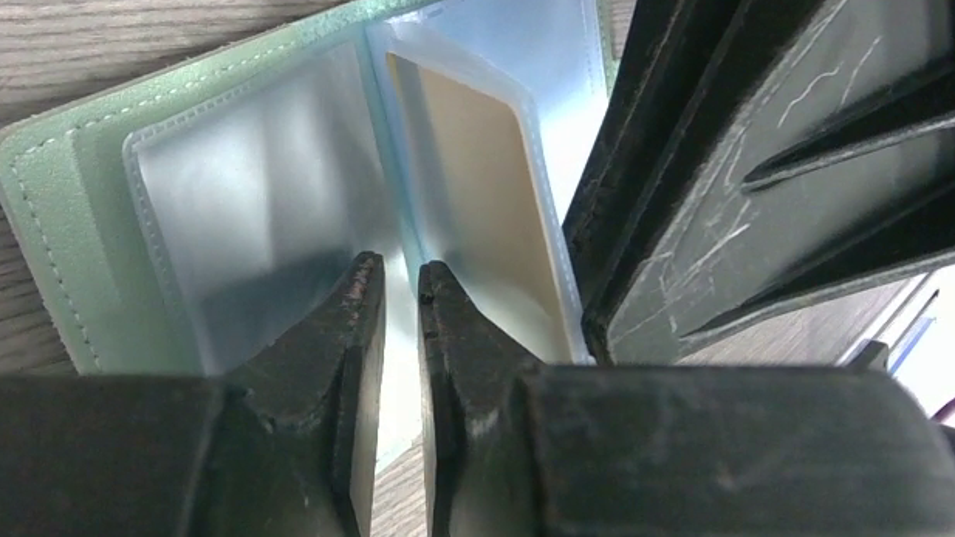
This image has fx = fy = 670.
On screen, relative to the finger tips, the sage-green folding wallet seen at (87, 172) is higher.
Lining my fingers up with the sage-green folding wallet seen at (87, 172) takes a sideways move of 5.0 centimeters to the left.
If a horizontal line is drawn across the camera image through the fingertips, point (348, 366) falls below it.
